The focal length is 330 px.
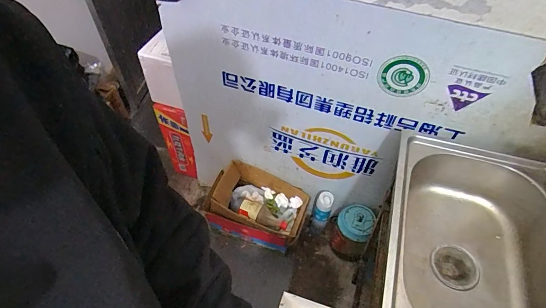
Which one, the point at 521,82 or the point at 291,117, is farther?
the point at 291,117

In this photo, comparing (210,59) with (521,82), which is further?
(210,59)

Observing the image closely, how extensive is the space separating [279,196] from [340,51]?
0.707m

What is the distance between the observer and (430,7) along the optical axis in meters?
0.707

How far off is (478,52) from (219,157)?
99.5cm

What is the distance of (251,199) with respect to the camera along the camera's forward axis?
52.32 inches

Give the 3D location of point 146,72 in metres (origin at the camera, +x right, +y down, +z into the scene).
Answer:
(-0.469, -0.302, 1.224)

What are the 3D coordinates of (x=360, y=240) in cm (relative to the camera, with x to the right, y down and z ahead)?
(32.2, 31.9, 122.2)

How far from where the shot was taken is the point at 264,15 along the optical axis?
84.0 centimetres

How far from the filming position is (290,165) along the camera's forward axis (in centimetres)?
128.0

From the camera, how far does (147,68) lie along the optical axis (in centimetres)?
120.2

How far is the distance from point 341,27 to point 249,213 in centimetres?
77.4

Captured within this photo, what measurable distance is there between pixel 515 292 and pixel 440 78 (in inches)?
20.59

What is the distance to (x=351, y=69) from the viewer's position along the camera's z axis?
0.871 m

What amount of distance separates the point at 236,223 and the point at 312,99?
1.926 feet

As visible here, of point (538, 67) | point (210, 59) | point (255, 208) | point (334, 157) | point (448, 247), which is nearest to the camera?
point (538, 67)

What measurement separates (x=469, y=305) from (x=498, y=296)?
0.240 feet

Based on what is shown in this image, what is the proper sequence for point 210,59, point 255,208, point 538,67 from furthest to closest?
point 255,208, point 210,59, point 538,67

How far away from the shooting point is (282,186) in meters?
1.377

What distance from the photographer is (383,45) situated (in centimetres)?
79.1

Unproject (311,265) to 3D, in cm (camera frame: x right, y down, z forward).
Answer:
(16.6, 47.8, 142.3)

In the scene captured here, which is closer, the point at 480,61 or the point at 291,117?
the point at 480,61

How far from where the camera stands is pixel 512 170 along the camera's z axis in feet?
2.634
